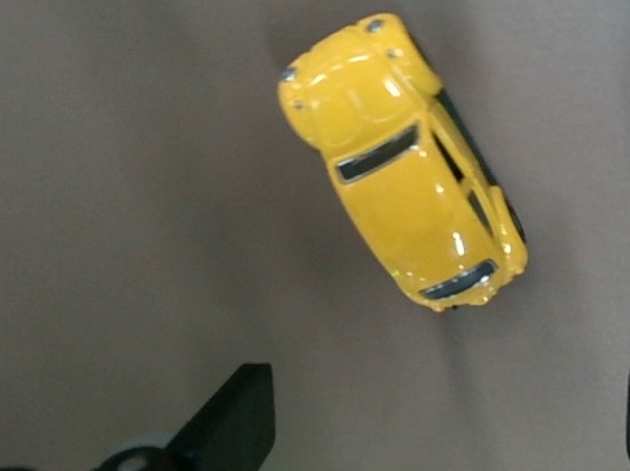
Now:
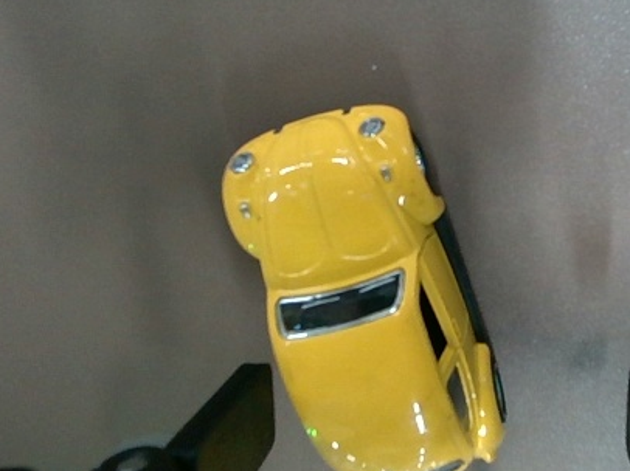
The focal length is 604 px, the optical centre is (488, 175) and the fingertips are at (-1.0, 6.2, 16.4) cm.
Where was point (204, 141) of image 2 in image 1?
[258, 76]
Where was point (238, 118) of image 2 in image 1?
[279, 53]
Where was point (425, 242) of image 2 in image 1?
[432, 106]
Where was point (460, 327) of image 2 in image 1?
[470, 164]
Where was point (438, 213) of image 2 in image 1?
[438, 87]
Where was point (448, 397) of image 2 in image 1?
[471, 211]
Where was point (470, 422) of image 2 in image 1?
[494, 234]
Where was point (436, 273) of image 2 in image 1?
[446, 129]
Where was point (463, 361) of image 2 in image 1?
[477, 187]
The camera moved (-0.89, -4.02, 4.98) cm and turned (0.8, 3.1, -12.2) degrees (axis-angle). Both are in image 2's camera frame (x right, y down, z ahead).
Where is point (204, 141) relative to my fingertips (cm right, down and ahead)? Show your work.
Match in image 1: (258, 76)
Lens distortion: small
With the camera's turn undone = (258, 76) rotated by (-0.8, -3.1, 12.2) degrees = (247, 32)
Shift in y = 32 - 141 = -109 px
Pixels from centre = 32 - 175 = -143 px
Depth = (focal length * move down - pixels from centre * move ahead) / shift = (604 * (-4.02) - (-143) * 4.98) / (-109) = (-2428.08 - (-712.14)) / (-109) = -1715.94 / (-109) = 15.7 cm
Right of the camera = (x - centre x) * depth / focal length = (204 - 488) * 15.7 / 604 = -7.4 cm
Down from the camera = (y - centre y) * depth / focal length = (141 - 175) * 15.7 / 604 = -0.9 cm
Offset = (right, down, depth) - fingertips = (-7.4, -0.9, 15.7) - (-1.0, 6.2, 16.4) = (-6.4, -7.1, -0.7) cm
Between the fingers? no
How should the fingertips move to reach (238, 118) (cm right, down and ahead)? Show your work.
Match in image 1: (279, 53)
Lens distortion: small
With the camera's turn undone = (279, 53) rotated by (-0.8, -3.1, 12.2) degrees = (273, 14)
Shift in y = 14 - 118 = -104 px
Pixels from centre = 14 - 175 = -161 px
Depth = (focal length * move down - pixels from centre * move ahead) / shift = (604 * (-4.02) - (-161) * 4.98) / (-104) = (-2428.08 - (-801.78)) / (-104) = -1626.3 / (-104) = 15.6 cm
Right of the camera = (x - centre x) * depth / focal length = (238 - 488) * 15.6 / 604 = -6.5 cm
Down from the camera = (y - centre y) * depth / focal length = (118 - 175) * 15.6 / 604 = -1.5 cm
Offset = (right, down, depth) - fingertips = (-6.5, -1.5, 15.6) - (-1.0, 6.2, 16.4) = (-5.5, -7.7, -0.8) cm
Between the fingers? no
